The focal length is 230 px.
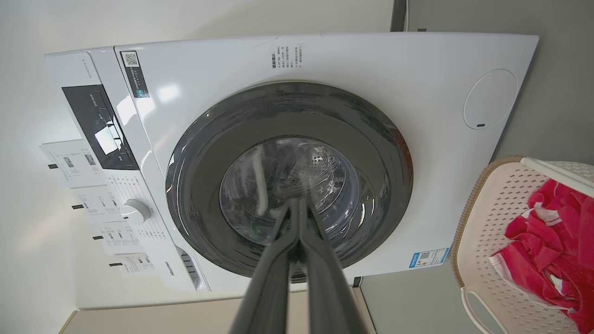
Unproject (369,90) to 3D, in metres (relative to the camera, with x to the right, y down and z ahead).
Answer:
(0.128, -0.166, 0.399)

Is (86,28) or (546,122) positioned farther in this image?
(86,28)

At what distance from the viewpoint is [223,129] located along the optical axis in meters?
0.390

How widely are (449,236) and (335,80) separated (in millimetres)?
542

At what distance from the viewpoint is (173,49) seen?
0.350 metres

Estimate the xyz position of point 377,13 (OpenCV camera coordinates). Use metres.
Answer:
(0.259, -0.552, 0.713)

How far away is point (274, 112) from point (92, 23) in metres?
0.734

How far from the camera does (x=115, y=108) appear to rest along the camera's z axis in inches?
15.43

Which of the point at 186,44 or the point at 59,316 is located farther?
the point at 59,316

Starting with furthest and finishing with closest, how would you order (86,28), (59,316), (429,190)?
(59,316) → (86,28) → (429,190)

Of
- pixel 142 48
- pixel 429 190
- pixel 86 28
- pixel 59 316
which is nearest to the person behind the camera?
pixel 142 48

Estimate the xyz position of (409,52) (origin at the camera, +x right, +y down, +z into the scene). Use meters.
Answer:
(0.187, -0.219, 0.370)

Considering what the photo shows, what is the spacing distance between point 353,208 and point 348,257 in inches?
5.95

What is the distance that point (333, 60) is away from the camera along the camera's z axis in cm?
37.1

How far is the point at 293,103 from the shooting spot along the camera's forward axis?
0.373 m

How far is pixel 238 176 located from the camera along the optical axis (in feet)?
1.605

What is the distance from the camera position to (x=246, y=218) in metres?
0.564

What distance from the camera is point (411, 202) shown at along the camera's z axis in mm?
549

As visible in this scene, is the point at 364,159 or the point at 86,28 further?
the point at 86,28

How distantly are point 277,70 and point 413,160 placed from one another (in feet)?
1.089

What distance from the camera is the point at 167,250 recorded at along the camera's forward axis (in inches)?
23.18

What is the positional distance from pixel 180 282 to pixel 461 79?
84.5 cm

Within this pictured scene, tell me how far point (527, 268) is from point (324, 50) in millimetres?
539
